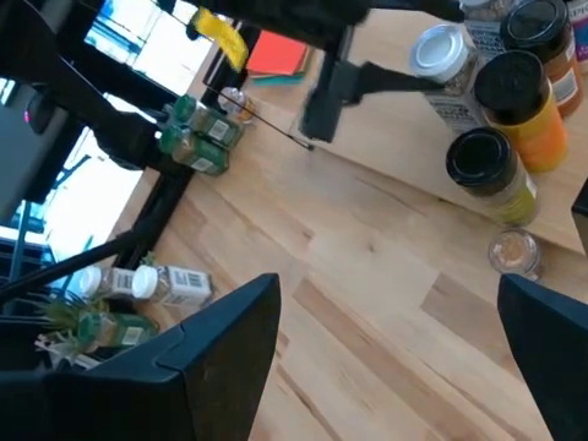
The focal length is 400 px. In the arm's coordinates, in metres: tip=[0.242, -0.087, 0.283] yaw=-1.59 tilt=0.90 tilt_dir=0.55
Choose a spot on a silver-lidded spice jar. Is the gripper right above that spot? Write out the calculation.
Silver-lidded spice jar: pixel (442, 59)
Where the gripper would land: (559, 346)
Error right in the picture ≈ -0.026 m
Error up in the picture ≈ 0.201 m
Picture right, in the arm's axes = (cos(yaw), sin(yaw)) = (cos(-1.59), sin(-1.59)) = (-0.019, -1.000)
Picture up, in the arm's axes = (-sin(yaw), cos(yaw)) = (1.000, -0.019)
Move = error right × picture right + error up × picture up = -0.026 × (-0.019, -1.000) + 0.201 × (1.000, -0.019) = (0.201, 0.022) m
Goal = tip + move = (0.242, -0.087) + (0.201, 0.022) = (0.443, -0.065) m
Length of the move = √(0.201² + 0.022²) = 0.202 m
Lined up (within 0.02 m)? 0.202 ≥ 0.02, so no
